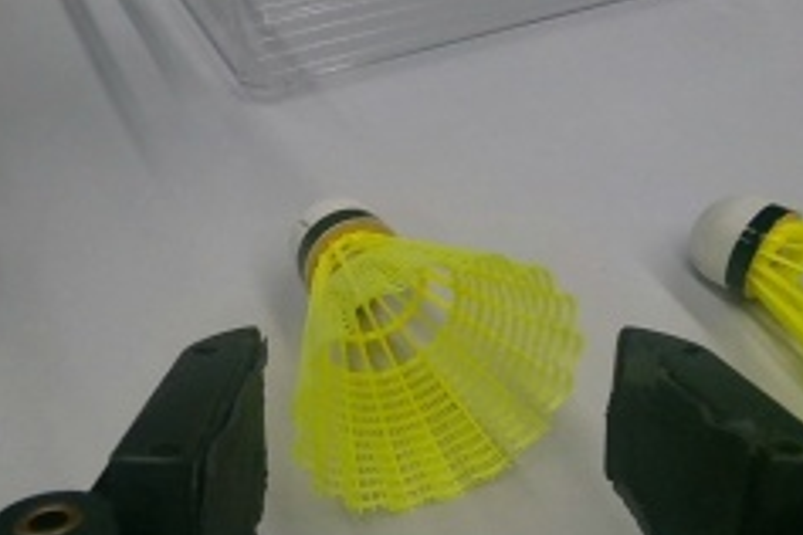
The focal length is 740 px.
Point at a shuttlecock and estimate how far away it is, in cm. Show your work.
Location: (428, 377)
Edges: (421, 503), (452, 247)
Size in pixels = sqrt((452 - 421)**2 + (503 - 247)**2) = 258 px
Real size ~ 5.9 cm
Depth = focal length * real size / size in pixels = 740 * 5.9 / 258 = 16.9 cm
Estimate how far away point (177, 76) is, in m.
0.262
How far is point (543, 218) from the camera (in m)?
0.230
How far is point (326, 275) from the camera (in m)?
0.175
